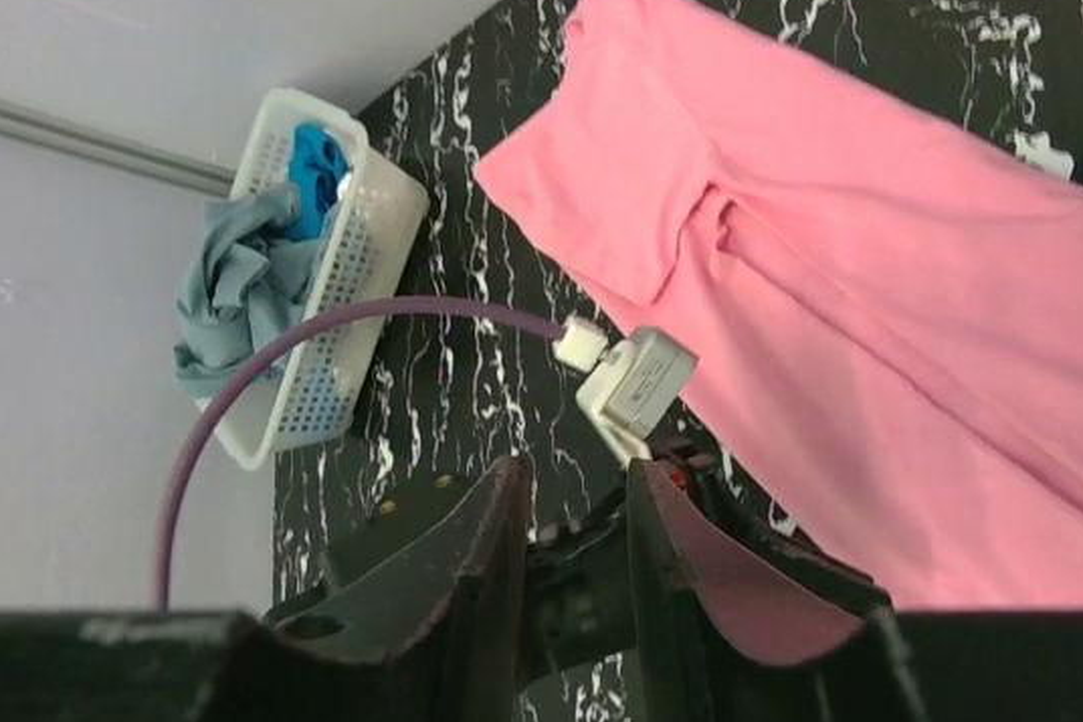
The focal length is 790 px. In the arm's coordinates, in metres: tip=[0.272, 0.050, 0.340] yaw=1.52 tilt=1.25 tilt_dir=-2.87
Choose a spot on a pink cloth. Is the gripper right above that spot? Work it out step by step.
Pink cloth: at (960, 352)
Going straight down, the gripper lands at: (1045, 523)
Error right in the image ≈ -0.028 m
Error up in the image ≈ 0.090 m
Image right, in the arm's axes = (cos(yaw), sin(yaw)) = (cos(1.52), sin(1.52)) = (0.051, 0.999)
Image up, in the arm's axes = (-sin(yaw), cos(yaw)) = (-0.999, 0.051)
Move = error right * image right + error up * image up = -0.028 * (0.051, 0.999) + 0.090 * (-0.999, 0.051) = (-0.091, -0.023) m
Target = tip + move = (0.272, 0.050) + (-0.091, -0.023) = (0.181, 0.027) m
Length of the move = sqrt((-0.091)^2 + (-0.023)^2) = 0.094 m
Lined up (within 0.02 m)? 0.094 >= 0.02, so no
